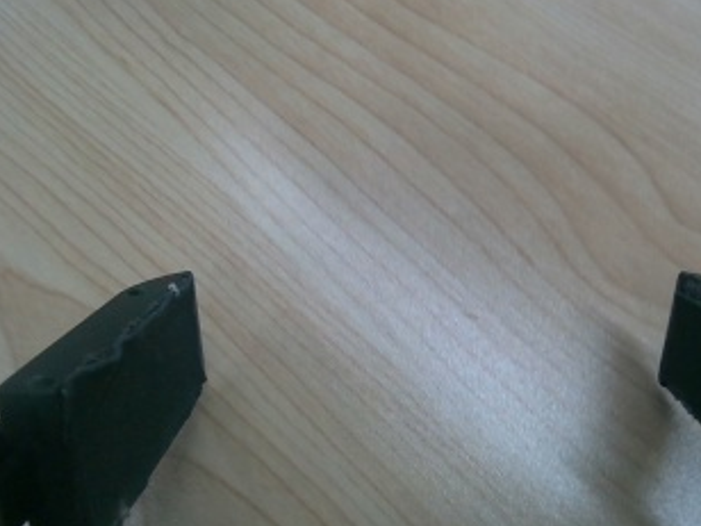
Estimate the distance between the camera and pixel 620,67.
Answer: approximately 13.6 centimeters
Estimate the distance between the camera and pixel 335,456.
Answer: approximately 9.6 centimeters
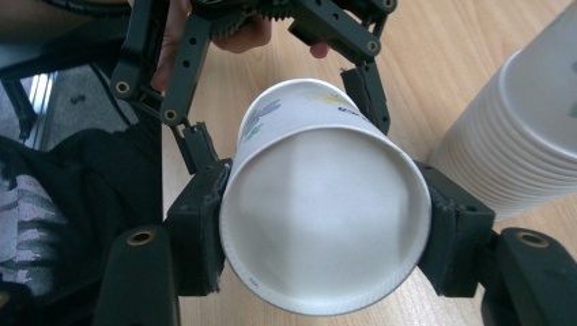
Estimate the distance between the camera and pixel 193,189.
Answer: approximately 7.9 centimeters
Estimate the distance between the camera and pixel 417,270.
Answer: approximately 20.2 centimeters
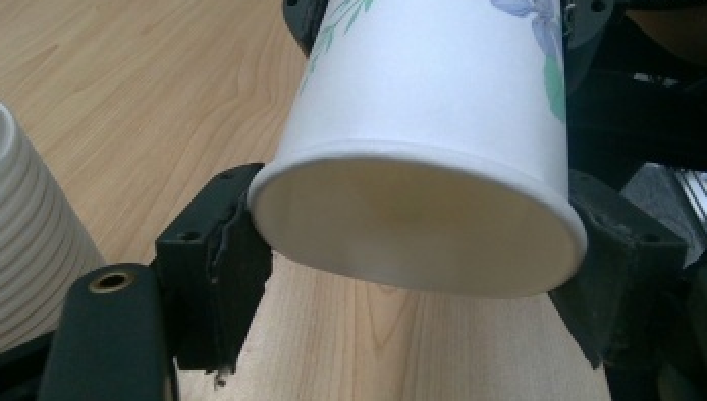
Estimate the distance between the camera and pixel 422,139.
Answer: approximately 5.8 centimeters
Estimate the distance between the camera and pixel 100,29.
Answer: approximately 38.1 centimeters
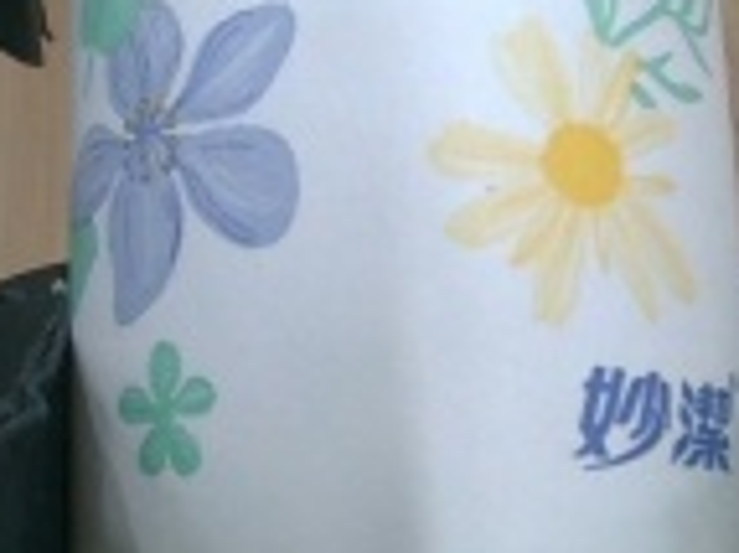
Estimate the distance between the camera and pixel 720,354.
Answer: approximately 7.9 centimeters
Estimate the distance between the camera and pixel 126,519.
Answer: approximately 7.5 centimeters
